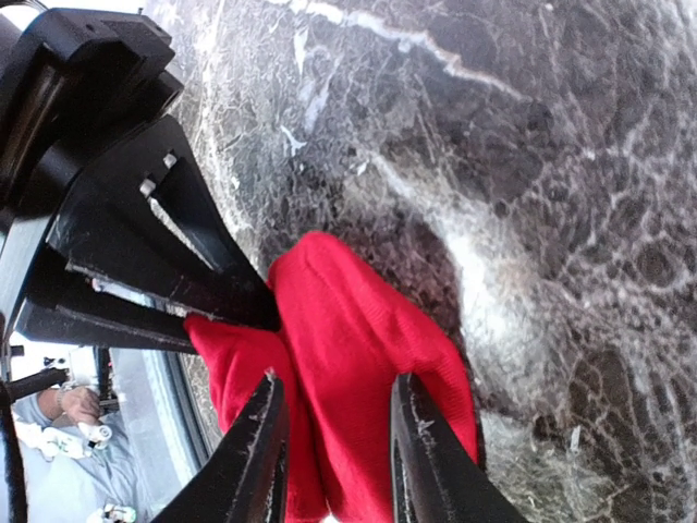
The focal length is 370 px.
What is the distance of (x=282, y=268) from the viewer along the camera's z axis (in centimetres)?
11.9

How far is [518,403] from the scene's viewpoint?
0.07 meters

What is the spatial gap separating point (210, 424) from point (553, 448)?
0.654 ft

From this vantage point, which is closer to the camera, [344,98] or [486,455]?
[486,455]

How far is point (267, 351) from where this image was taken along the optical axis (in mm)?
107

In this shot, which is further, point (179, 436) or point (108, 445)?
point (108, 445)

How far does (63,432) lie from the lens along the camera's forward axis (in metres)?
0.63

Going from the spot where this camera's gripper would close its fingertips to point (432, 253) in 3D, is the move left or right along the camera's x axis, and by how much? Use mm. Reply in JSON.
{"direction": "right", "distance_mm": 21}

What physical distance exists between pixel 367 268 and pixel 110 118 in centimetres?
7.9

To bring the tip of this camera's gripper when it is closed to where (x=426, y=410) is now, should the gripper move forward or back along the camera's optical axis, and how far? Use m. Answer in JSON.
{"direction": "back", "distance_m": 0.018}

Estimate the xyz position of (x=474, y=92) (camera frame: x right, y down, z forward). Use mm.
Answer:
(30, -38, 73)

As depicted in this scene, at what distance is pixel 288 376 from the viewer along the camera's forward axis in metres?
0.10

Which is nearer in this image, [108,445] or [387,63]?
[387,63]

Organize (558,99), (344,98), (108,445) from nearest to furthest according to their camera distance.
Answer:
(558,99) < (344,98) < (108,445)

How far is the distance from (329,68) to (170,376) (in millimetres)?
257

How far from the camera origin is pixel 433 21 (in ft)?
0.26

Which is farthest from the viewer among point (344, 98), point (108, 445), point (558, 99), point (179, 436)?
point (108, 445)

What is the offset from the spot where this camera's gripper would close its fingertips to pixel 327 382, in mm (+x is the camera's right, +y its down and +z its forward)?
(-4, 1, 12)

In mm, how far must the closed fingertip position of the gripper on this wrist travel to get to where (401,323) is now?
21

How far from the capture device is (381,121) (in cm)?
9.4

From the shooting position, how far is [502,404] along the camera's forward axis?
0.234 feet

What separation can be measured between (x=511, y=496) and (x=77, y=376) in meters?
1.05

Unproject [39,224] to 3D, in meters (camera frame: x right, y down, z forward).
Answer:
(-0.064, -0.008, 0.063)

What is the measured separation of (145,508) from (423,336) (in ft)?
3.21

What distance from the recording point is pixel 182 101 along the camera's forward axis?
0.729ft

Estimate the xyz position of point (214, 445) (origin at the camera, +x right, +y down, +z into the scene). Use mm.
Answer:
(-78, 115, 208)

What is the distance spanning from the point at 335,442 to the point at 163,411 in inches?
10.61
